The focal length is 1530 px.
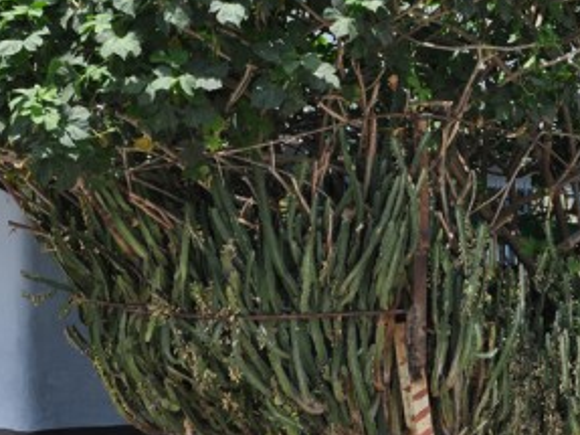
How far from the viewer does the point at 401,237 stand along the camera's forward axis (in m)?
6.94

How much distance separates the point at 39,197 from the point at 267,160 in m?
1.38

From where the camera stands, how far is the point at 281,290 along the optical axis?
7.19 meters

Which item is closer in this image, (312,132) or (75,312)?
(312,132)

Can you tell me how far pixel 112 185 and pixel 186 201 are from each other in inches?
15.3

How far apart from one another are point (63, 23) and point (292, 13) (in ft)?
3.44

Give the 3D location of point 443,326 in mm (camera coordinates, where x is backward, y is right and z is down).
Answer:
(-7058, 712, 506)

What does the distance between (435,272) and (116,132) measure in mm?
1604

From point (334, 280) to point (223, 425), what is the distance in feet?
3.93

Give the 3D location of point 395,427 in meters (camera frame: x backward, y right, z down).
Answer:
(-7.12, 0.49, 0.98)

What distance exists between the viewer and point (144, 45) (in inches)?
263

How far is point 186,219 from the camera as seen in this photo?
7.34 m

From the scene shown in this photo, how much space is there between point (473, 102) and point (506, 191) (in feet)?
1.97

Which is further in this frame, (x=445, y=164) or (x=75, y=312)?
(x=75, y=312)

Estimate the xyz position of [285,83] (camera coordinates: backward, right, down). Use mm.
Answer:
(-6609, -16, -576)

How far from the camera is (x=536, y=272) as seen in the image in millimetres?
7480

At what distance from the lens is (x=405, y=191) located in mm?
6956

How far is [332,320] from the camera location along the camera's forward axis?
278 inches

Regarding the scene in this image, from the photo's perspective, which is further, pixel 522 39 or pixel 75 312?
pixel 75 312

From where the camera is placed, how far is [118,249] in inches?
307

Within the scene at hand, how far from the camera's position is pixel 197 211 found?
7524 mm
